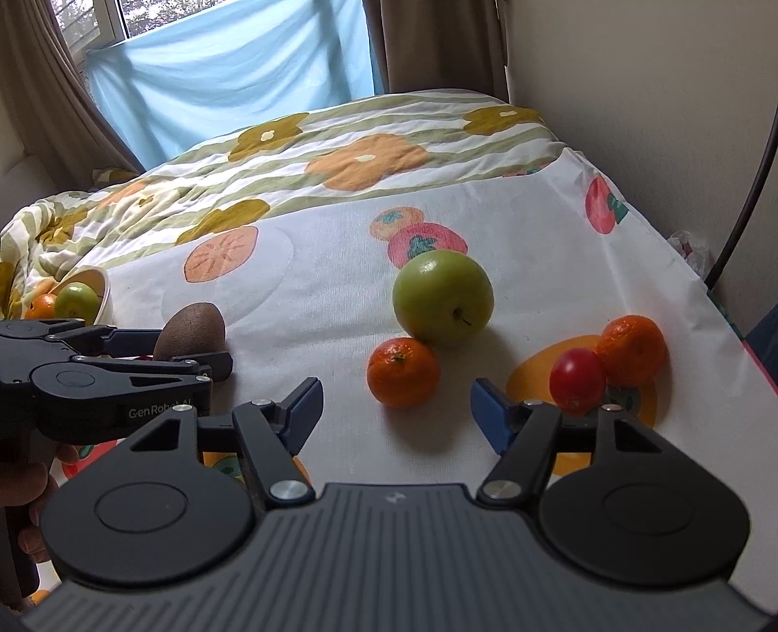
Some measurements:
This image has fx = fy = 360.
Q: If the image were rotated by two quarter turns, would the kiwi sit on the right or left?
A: Right.
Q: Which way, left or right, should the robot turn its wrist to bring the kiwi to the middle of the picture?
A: Left.
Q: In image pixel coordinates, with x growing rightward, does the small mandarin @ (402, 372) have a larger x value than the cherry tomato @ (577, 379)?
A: No.
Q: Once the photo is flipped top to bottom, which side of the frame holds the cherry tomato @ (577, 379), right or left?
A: Right.
